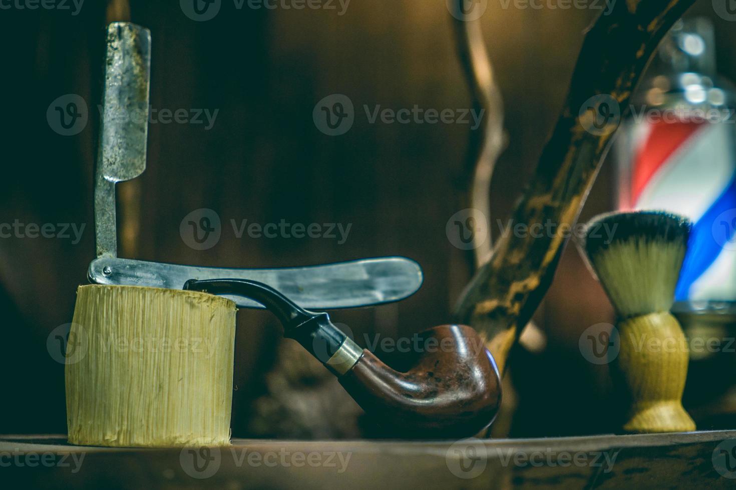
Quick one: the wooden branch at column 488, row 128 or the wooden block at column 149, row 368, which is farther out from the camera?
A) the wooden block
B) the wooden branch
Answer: B
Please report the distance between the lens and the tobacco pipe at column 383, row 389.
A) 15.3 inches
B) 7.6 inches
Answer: A
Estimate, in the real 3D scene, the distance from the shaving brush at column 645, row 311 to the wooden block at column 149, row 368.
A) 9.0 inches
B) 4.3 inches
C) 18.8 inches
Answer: A
